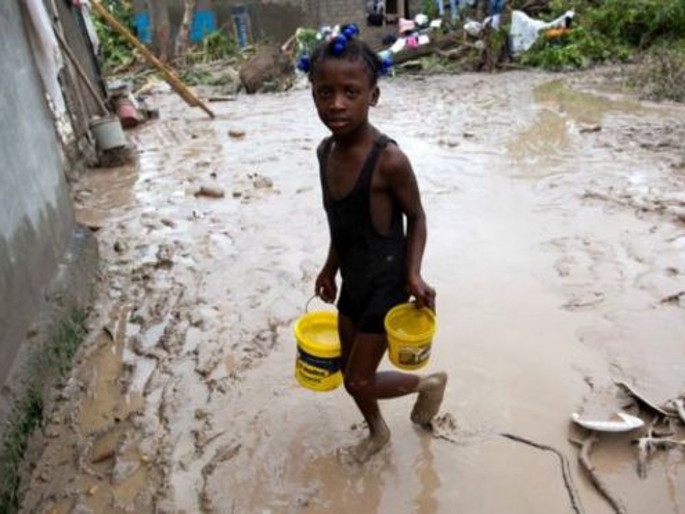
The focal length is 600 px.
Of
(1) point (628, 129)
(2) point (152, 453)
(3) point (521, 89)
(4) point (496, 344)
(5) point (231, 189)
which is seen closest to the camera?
(2) point (152, 453)

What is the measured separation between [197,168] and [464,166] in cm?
284

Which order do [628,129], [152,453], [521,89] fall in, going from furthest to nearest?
[521,89], [628,129], [152,453]

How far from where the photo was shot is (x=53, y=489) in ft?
7.54

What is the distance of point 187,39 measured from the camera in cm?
1538

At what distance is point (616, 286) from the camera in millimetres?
3372

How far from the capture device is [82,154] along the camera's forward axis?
6.60 m

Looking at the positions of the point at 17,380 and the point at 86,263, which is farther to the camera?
the point at 86,263

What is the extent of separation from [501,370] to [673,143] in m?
4.45

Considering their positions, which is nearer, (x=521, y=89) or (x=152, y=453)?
(x=152, y=453)

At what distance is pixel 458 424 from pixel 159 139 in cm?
679

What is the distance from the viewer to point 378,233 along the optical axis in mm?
1945

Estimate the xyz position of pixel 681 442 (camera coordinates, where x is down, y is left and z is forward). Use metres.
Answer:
(0.67, -1.23, 2.13)

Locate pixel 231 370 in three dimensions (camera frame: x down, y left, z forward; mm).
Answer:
(554, 538, 2945)

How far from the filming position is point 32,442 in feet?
8.12

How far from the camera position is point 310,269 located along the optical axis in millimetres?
3911

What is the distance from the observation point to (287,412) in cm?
261

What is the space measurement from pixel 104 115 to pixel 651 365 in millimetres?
6867

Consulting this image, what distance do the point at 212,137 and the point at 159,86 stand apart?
5.71m

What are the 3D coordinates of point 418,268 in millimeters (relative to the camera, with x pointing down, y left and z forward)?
(37, -252, 1970)

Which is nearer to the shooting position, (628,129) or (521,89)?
(628,129)

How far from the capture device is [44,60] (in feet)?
16.2

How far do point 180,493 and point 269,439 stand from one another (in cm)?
40
